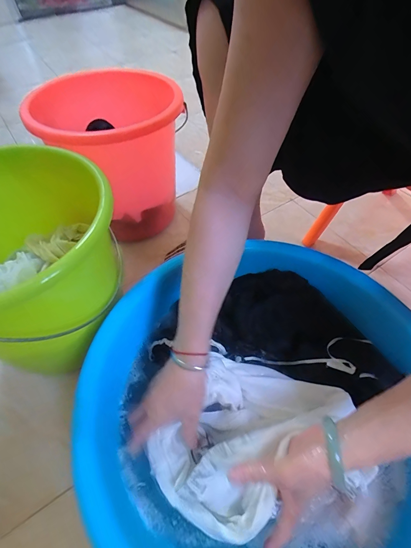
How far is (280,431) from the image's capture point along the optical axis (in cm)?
37.0

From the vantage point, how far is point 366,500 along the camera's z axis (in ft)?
1.181

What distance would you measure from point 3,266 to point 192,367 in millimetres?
331

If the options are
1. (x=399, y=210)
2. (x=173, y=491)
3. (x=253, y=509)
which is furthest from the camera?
(x=399, y=210)

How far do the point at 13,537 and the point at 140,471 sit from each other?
0.221 meters

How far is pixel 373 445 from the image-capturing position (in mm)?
279

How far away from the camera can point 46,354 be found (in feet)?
1.462

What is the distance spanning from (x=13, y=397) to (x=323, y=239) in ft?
2.537

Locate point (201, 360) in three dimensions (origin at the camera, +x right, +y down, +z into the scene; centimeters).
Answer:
(-0.6, 11.3, 37.4)

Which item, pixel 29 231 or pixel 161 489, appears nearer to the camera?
pixel 161 489

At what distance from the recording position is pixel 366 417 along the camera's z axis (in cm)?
29.8

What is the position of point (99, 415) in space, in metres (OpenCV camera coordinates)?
(-0.145, 0.193, 0.390)

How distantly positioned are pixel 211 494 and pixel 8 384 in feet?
1.369

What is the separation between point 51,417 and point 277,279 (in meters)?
0.469

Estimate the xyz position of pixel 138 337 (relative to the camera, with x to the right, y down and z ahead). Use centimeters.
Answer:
(-11.1, 10.4, 47.2)

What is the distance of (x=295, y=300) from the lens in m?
0.472

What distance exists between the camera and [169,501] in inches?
14.70

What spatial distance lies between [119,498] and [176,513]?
7.8 cm

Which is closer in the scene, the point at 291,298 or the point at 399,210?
the point at 291,298

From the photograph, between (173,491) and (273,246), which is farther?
(273,246)

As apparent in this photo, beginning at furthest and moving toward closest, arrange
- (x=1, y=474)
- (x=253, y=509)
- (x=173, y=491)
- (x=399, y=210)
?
(x=399, y=210) → (x=1, y=474) → (x=173, y=491) → (x=253, y=509)

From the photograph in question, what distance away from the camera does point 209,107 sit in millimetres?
440

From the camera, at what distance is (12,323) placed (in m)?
0.349
